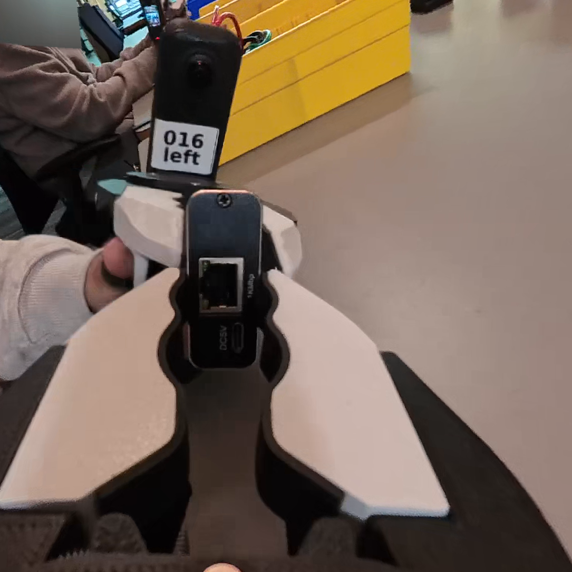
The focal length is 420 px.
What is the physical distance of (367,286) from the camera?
28.9 cm

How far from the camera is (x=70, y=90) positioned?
3.031 ft

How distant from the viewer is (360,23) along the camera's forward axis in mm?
483

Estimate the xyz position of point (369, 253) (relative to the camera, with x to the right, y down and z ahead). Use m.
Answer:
(0.056, -0.022, 0.315)

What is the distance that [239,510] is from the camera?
0.655ft

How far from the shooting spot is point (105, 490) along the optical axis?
0.199ft

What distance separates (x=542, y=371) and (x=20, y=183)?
4.046 feet

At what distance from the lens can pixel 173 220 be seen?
0.14 meters

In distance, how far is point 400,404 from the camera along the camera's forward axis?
0.09m

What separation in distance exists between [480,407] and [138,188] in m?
0.19

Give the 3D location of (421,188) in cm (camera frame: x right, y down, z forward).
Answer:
(10.2, -7.5, 35.5)

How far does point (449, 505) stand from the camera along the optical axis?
2.67 inches

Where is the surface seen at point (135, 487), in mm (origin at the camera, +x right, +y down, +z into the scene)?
(-24, 32, 63)

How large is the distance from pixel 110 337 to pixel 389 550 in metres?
0.07

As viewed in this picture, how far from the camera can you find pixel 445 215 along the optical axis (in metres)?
0.32
